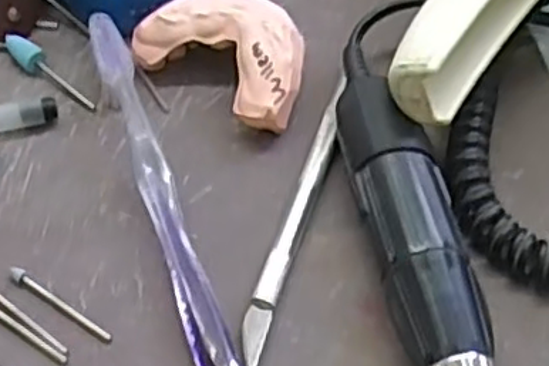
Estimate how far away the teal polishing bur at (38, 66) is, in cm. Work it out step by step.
Endpoints: (13, 34), (89, 110)
Real size ≈ 4.1 cm
Size in pixels = sqrt((89 - 13)^2 + (110 - 34)^2) = 107 px
Focal length ≈ 850 px
Distance = focal length * real size / size in pixels = 850 * 4.1 / 107 = 32.6 cm
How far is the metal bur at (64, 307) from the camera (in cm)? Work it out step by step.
Endpoints: (9, 269), (112, 338)
Real size ≈ 3.9 cm
Size in pixels = sqrt((112 - 9)^2 + (338 - 269)^2) = 124 px
Distance = focal length * real size / size in pixels = 850 * 3.9 / 124 = 26.7 cm
